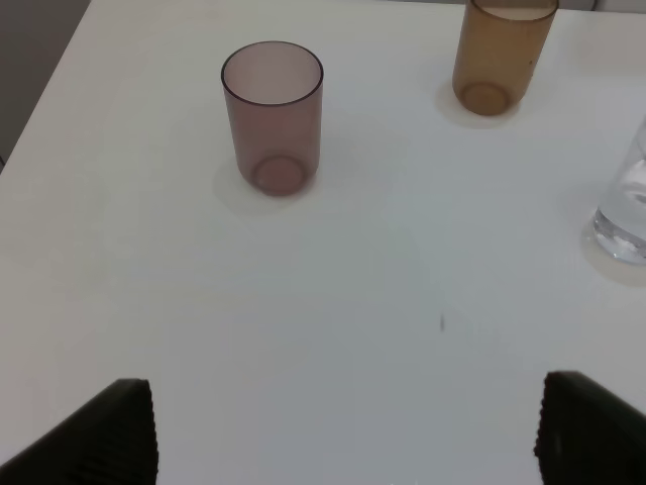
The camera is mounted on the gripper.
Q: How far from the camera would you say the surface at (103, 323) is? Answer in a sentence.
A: The camera's distance to the surface at (103, 323) comes out to 377 millimetres.
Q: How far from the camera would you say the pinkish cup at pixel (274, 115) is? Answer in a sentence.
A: The camera's distance to the pinkish cup at pixel (274, 115) comes out to 377 millimetres.
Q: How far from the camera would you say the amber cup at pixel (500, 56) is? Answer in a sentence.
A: The camera's distance to the amber cup at pixel (500, 56) comes out to 461 millimetres.
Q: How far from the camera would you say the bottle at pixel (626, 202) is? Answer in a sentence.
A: The camera's distance to the bottle at pixel (626, 202) comes out to 398 millimetres.
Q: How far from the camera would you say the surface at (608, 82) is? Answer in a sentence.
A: The camera's distance to the surface at (608, 82) comes out to 539 millimetres.
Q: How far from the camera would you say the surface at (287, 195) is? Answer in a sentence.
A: The camera's distance to the surface at (287, 195) comes out to 447 millimetres.
